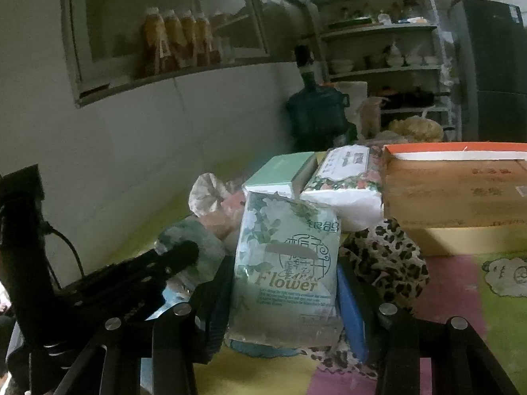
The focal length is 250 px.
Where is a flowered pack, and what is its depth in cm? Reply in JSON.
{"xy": [285, 282], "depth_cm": 9.9}
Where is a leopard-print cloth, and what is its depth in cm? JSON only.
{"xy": [384, 257], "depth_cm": 13.8}
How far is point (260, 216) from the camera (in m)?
0.112
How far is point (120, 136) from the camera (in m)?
0.365
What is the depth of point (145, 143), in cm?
42.3
